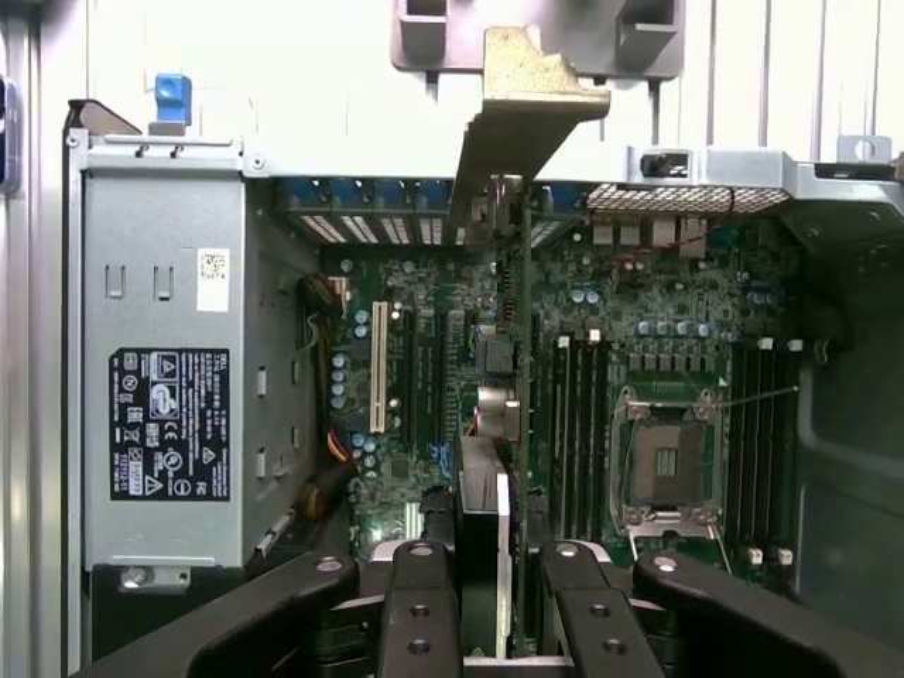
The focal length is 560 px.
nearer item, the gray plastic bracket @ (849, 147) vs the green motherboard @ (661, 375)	The gray plastic bracket.
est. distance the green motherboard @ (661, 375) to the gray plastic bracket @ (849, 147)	17.5 centimeters.
